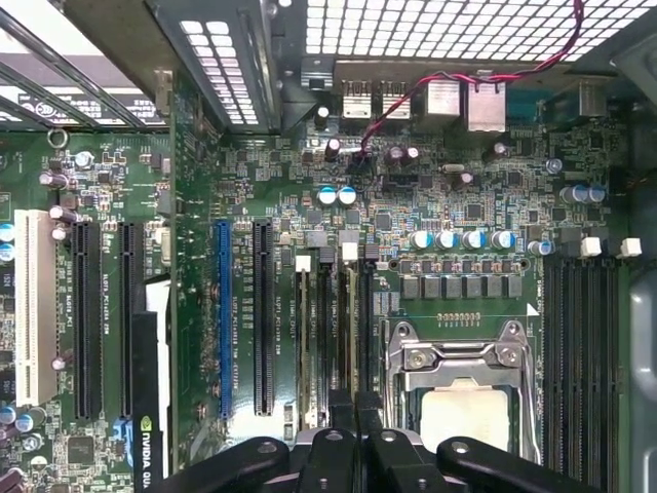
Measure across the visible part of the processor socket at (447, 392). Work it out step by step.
Actual size: about 7.4 cm
Edges: (385, 393), (535, 391)
Apparent size = sqrt((535 - 385)^2 + (393 - 391)^2) = 150 px
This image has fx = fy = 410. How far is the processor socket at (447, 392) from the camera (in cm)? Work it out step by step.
Depth = focal length * actual size / apparent size = 410 * 7.4 / 150 = 20.2 cm
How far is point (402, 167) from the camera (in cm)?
19.9
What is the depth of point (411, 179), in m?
0.191
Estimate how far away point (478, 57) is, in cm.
16.2
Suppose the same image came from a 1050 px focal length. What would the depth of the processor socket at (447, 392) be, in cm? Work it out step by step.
Depth = focal length * actual size / apparent size = 1050 * 7.4 / 150 = 51.8 cm
